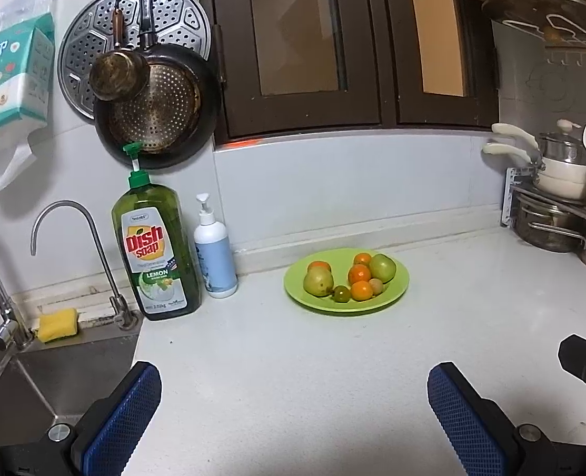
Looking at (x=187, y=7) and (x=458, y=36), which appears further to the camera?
(x=458, y=36)

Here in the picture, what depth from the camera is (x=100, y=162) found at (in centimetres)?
50.9

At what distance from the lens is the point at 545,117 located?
60.7 cm

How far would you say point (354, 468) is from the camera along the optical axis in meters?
0.244

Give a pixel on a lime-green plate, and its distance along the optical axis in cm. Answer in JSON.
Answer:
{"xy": [389, 294], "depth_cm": 49.6}

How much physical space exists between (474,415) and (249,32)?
2.253ft

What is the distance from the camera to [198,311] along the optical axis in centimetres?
53.1

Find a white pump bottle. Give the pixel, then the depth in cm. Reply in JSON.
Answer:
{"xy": [215, 258], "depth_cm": 53.1}

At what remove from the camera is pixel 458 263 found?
0.602 m

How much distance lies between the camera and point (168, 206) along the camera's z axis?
46.4 centimetres

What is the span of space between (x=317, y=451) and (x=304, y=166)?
488 mm

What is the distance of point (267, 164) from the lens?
1.948 ft

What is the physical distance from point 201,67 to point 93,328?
516mm

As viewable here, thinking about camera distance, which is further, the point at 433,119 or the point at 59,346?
the point at 433,119

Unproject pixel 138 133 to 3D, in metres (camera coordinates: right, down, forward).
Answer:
(-0.255, -0.179, 0.476)

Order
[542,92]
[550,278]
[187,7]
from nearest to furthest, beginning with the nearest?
1. [187,7]
2. [550,278]
3. [542,92]

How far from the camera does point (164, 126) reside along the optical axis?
48.4cm

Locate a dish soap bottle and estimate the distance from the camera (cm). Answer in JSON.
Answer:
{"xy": [155, 247], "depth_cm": 46.5}

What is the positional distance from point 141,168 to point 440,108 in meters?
0.684

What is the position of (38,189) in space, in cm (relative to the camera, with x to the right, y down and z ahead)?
(-49.9, -11.0, 48.8)
